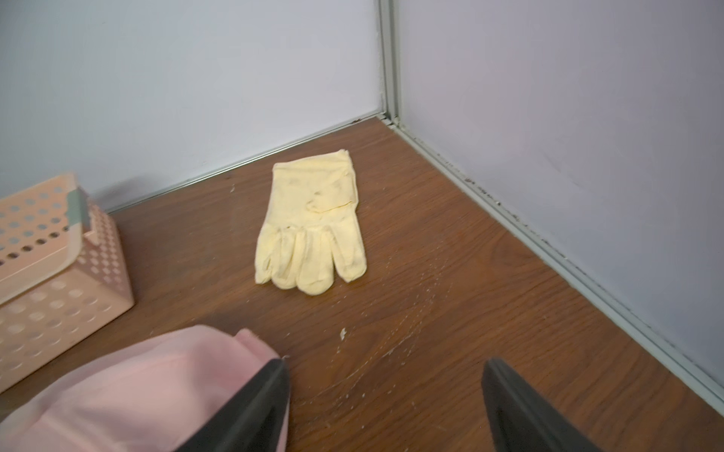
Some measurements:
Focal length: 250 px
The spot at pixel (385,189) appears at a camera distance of 15.5 inches.
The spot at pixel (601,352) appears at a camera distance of 8.3 inches.
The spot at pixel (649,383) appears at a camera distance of 7.5 inches.
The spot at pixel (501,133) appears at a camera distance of 12.4 inches.
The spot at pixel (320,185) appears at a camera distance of 16.1 inches.
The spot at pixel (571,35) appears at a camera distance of 8.3 inches.
